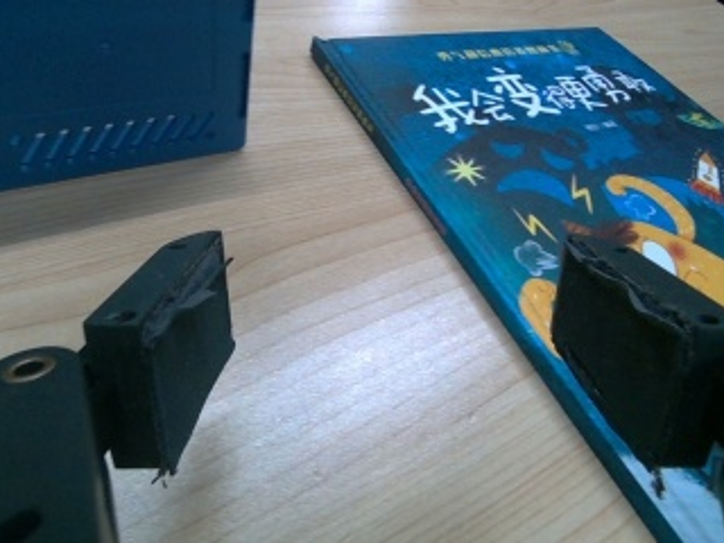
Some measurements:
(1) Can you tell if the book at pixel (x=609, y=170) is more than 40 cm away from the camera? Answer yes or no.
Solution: no
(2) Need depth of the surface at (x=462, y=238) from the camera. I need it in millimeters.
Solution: The surface at (x=462, y=238) sits about 173 mm away.
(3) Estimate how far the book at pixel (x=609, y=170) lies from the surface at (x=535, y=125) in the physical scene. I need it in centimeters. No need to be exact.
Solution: The distance is about 4 cm.
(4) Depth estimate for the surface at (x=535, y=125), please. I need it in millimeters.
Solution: It's about 228 mm away.
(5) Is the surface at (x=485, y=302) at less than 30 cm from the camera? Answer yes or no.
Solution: yes
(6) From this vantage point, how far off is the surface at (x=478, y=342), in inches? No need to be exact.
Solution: That's 6 in.
